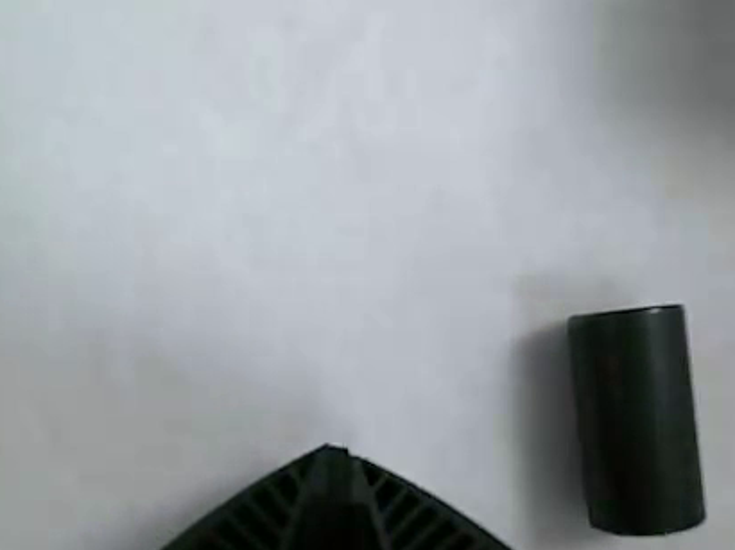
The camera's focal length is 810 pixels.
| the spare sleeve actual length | 0.03m |
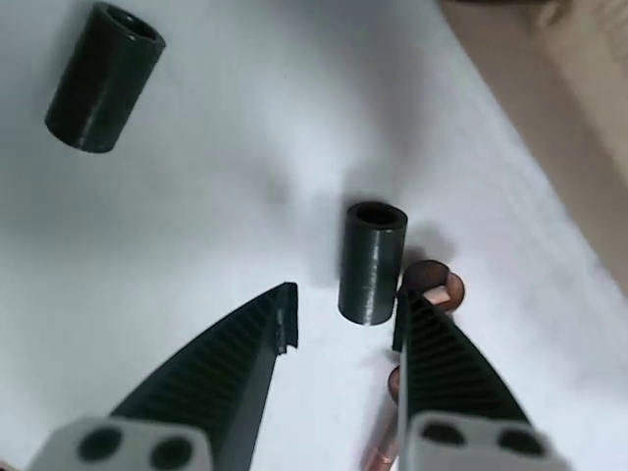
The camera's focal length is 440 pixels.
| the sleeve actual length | 0.04m |
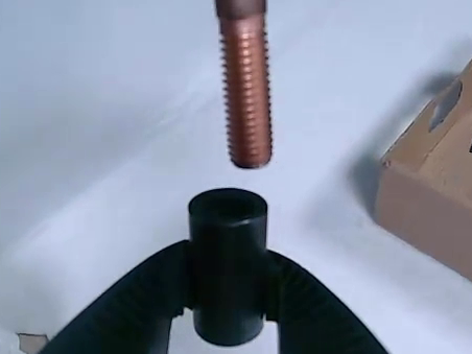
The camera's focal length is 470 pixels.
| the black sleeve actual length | 0.05m |
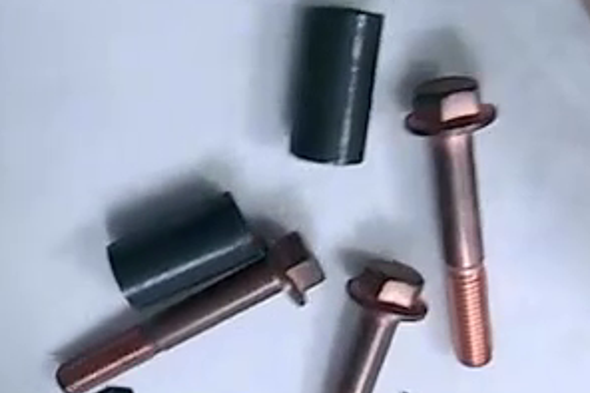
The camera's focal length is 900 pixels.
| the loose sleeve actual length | 0.03m |
